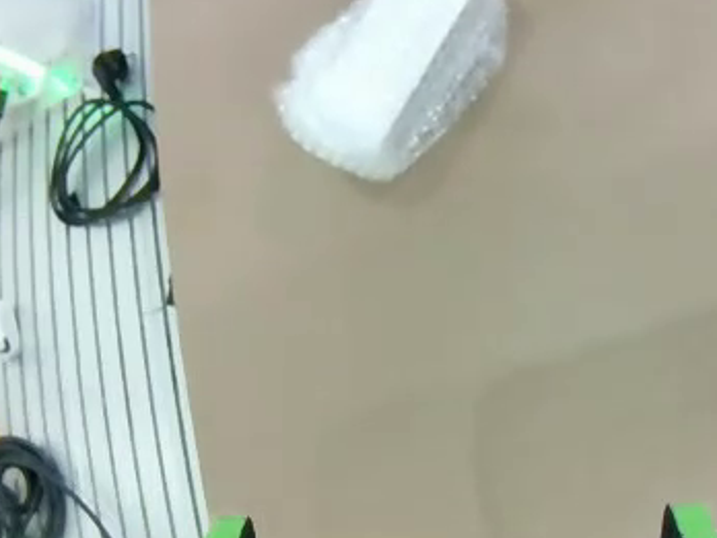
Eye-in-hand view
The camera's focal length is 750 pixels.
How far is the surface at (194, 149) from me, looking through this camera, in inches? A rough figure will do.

~22 in.

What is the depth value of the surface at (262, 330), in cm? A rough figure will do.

~49 cm.

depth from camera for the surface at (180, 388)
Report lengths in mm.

~677 mm.

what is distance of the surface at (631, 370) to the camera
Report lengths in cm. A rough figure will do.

~39 cm.

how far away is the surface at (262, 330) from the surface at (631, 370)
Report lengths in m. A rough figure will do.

~0.24 m.

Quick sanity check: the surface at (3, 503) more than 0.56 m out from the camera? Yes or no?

Yes.

